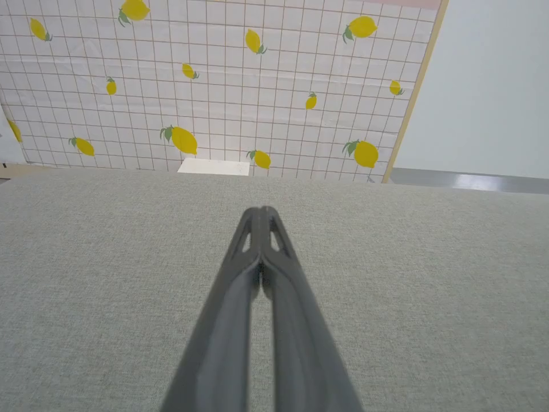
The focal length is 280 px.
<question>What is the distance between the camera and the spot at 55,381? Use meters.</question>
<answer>The spot at 55,381 appears at a camera distance of 0.164 meters.</answer>
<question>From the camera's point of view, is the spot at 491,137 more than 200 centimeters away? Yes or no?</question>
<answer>no</answer>
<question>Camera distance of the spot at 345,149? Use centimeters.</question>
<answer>The spot at 345,149 appears at a camera distance of 91.1 centimeters.</answer>
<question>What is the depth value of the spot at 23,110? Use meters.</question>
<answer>The spot at 23,110 has a depth from the camera of 0.794 meters.</answer>
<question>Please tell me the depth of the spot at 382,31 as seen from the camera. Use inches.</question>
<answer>The camera sees the spot at 382,31 at a depth of 28.6 inches.</answer>
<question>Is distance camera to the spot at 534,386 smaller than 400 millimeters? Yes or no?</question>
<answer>yes</answer>
